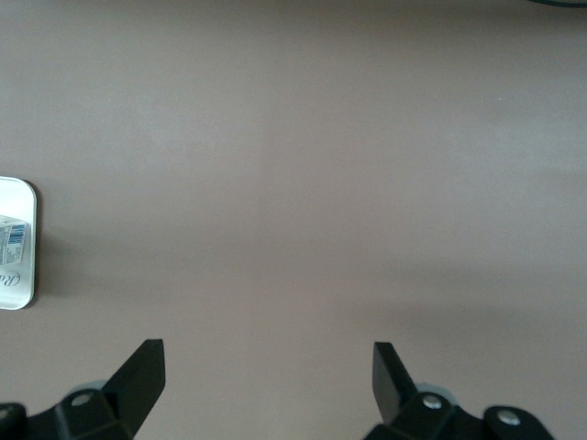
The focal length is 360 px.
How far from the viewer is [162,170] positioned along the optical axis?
565 mm

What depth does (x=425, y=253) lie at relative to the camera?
562mm

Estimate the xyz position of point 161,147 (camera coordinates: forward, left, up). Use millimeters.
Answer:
(561, 212, 118)

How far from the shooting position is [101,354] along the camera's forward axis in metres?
0.602

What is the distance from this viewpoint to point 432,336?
1.886 ft

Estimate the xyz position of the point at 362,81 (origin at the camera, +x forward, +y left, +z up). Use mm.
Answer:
(538, -102, 214)

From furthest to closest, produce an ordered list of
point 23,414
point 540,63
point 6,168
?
point 6,168 > point 540,63 > point 23,414

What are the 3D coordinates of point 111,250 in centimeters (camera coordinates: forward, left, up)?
(58.2, 30.4, -4.8)

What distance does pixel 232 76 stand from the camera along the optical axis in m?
0.545

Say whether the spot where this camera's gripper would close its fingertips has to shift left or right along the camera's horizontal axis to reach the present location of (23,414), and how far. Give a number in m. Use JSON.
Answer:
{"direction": "left", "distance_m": 0.073}

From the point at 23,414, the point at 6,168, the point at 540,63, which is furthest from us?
the point at 6,168

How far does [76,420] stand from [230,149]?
0.490 meters

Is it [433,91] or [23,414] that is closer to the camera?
[23,414]

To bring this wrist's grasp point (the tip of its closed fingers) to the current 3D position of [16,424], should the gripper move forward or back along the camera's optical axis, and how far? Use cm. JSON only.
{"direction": "back", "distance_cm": 6.7}

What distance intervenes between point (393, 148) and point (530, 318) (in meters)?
0.353

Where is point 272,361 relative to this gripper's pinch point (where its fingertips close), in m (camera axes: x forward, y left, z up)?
(0.427, 0.028, -0.175)

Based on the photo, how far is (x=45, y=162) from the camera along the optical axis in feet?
1.871

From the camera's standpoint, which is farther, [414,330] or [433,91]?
[414,330]

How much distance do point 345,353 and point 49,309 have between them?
0.506 metres

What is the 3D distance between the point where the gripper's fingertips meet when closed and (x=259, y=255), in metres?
0.412

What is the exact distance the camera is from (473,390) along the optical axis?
58.0 centimetres

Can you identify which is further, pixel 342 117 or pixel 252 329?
pixel 252 329

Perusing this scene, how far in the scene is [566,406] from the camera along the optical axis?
57.6 centimetres

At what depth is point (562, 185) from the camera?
542mm

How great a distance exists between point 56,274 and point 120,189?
0.609 ft

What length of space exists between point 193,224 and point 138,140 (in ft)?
0.518

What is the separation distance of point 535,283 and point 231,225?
49.3cm
